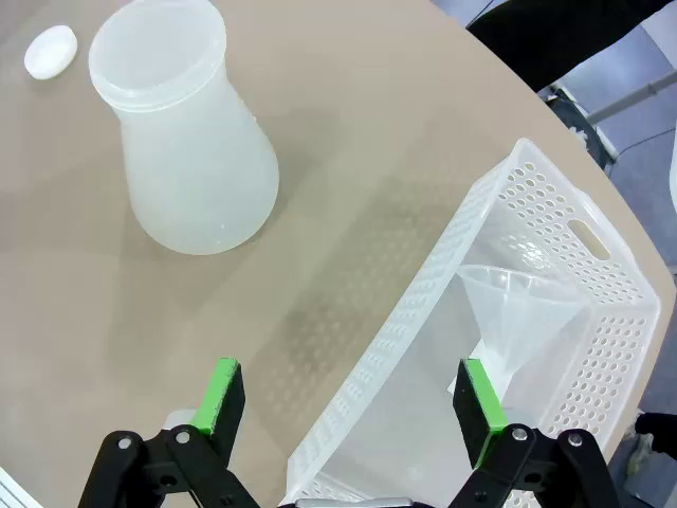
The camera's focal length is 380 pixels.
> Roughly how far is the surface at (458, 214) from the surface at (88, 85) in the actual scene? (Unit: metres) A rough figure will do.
0.32
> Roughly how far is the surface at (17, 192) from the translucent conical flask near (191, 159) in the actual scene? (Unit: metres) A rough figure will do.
0.21
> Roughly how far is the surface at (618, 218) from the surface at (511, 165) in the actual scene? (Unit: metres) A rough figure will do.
0.23
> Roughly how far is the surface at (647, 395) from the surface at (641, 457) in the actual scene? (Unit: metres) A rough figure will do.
0.39
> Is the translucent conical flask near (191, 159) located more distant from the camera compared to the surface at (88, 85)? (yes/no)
No.
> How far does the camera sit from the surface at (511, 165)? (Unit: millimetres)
230
